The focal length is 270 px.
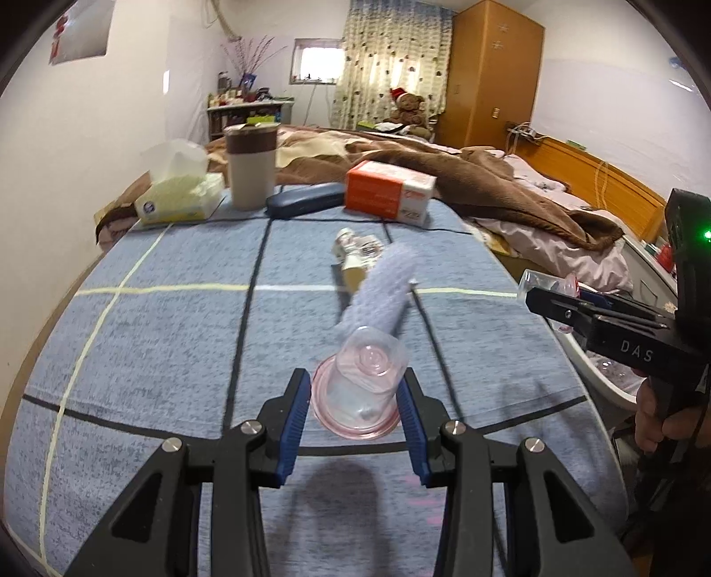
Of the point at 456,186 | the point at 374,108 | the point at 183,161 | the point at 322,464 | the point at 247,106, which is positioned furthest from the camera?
the point at 374,108

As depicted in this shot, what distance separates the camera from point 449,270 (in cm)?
31.4

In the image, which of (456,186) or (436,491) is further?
(456,186)

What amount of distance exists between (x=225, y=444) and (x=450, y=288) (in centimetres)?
26.9

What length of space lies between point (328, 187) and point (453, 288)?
0.859ft

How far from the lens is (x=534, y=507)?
41mm

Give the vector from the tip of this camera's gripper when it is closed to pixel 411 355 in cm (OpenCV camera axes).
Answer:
(4.8, 0.4, 8.4)

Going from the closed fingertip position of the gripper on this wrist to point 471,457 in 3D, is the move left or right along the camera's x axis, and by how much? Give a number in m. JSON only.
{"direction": "right", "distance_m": 0.033}

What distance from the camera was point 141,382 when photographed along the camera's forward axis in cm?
15.9

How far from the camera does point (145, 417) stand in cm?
14.0

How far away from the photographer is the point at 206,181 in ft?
1.142

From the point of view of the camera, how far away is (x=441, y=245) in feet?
1.168

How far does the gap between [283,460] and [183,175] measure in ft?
1.435

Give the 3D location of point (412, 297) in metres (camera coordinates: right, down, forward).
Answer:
(0.060, -0.010, 0.269)

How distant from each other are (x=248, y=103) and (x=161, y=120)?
0.860m

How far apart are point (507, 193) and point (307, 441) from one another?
796mm

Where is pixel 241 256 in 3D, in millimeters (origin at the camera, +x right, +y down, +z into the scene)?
(-126, -57, 289)

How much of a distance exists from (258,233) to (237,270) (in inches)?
3.31

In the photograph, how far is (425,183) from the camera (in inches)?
14.22

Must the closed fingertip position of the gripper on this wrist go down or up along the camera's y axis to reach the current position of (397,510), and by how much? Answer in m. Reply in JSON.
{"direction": "down", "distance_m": 0.083}

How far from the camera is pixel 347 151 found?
3.121 feet

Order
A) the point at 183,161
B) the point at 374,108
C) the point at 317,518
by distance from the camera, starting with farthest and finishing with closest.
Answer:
the point at 374,108 → the point at 183,161 → the point at 317,518

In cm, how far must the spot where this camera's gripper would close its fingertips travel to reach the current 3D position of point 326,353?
7.9

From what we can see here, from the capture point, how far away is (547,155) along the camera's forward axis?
127.8cm

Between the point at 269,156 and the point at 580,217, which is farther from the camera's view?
the point at 580,217

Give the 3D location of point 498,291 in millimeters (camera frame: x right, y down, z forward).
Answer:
(176, -18, 295)
